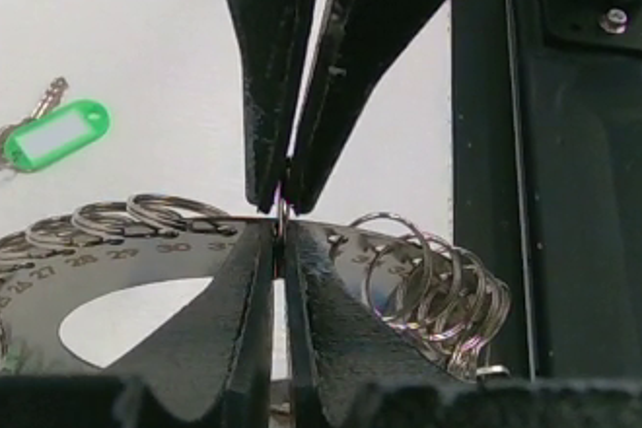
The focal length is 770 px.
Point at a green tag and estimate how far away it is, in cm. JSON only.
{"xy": [76, 123], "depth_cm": 34.3}
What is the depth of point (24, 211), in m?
0.318
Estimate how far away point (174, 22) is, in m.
0.387
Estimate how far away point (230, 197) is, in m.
0.332
